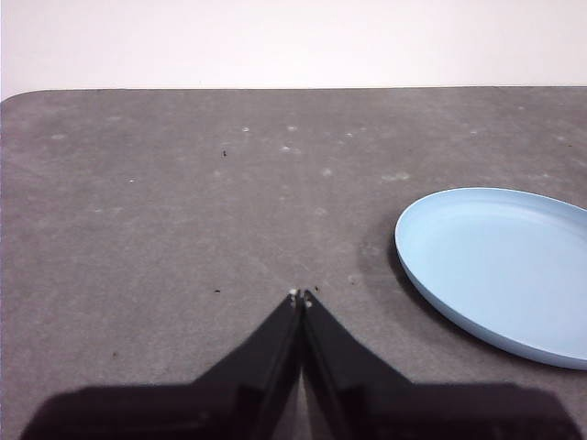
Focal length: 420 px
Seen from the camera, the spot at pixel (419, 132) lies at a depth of 0.600 meters.
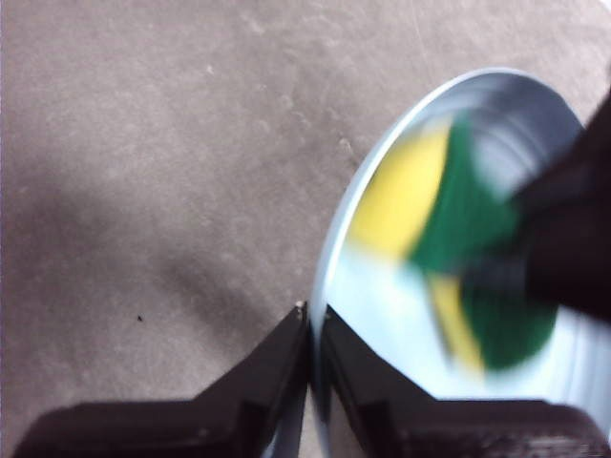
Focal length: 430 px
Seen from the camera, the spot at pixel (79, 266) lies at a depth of 0.284 meters.
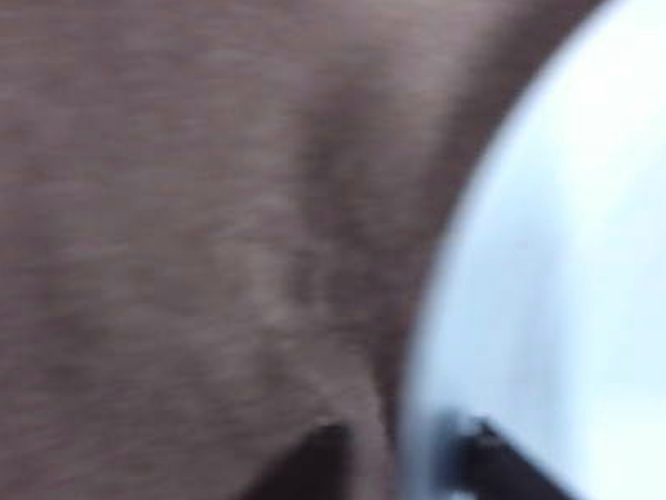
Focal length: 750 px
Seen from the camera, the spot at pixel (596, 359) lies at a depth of 0.139 meters.
